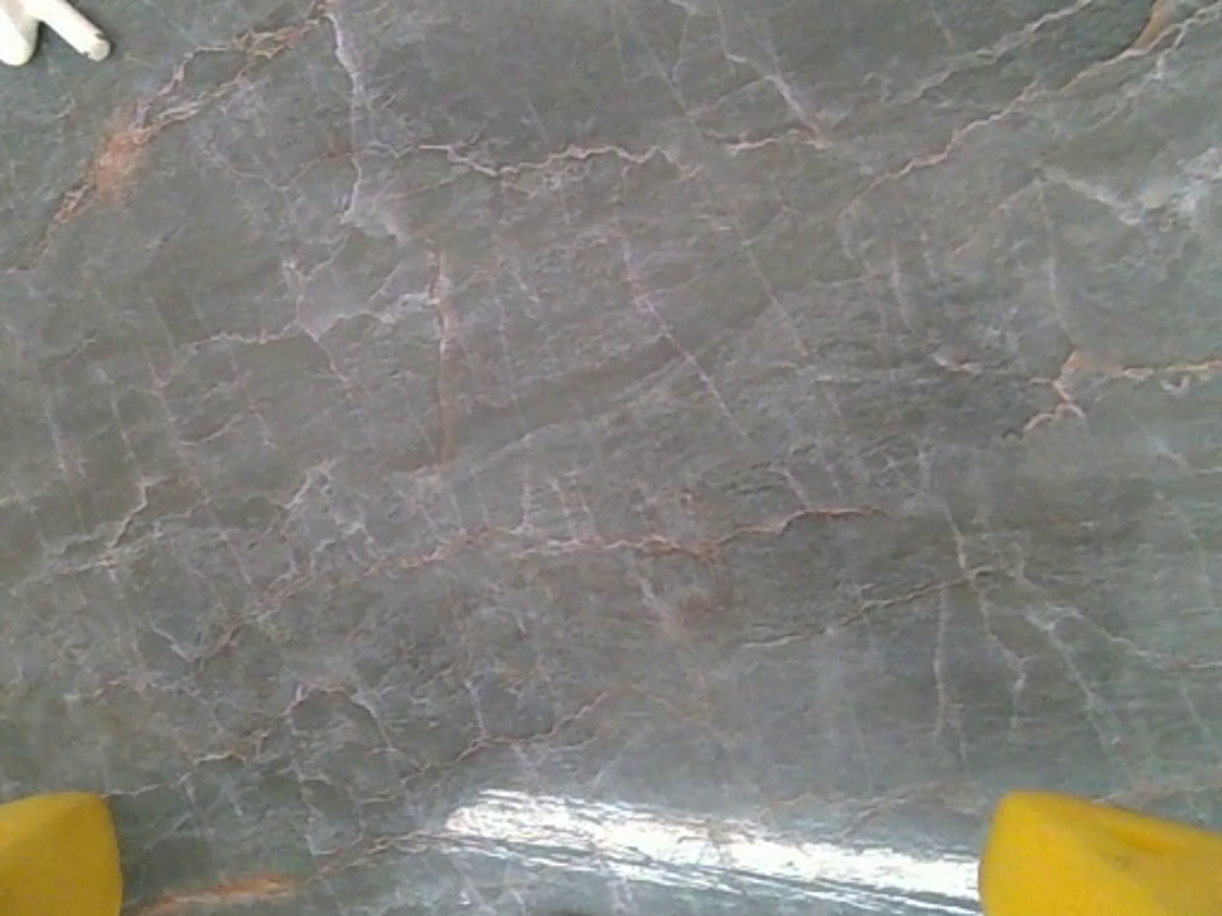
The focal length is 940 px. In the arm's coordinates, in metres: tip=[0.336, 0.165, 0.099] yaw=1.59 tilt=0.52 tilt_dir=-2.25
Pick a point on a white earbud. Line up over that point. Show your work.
White earbud: pixel (5, 8)
Where the gripper would land: (729, 629)
Gap right in the image ~ -0.156 m
Gap up in the image ~ 0.123 m
Image right, in the arm's axes = (cos(yaw), sin(yaw)) = (cos(1.59), sin(1.59)) = (-0.019, 1.000)
Image up, in the arm's axes = (-sin(yaw), cos(yaw)) = (-1.000, -0.019)
Move = gap right * image right + gap up * image up = -0.156 * (-0.019, 1.000) + 0.123 * (-1.000, -0.019) = (-0.120, -0.158) m
Goal = tip + move = (0.336, 0.165) + (-0.120, -0.158) = (0.216, 0.007) m
Distance to move = sqrt((-0.120)**2 + (-0.158)**2) = 0.198 m
Lined up to begin with (within 0.02 m)? 0.198 >= 0.02, so no
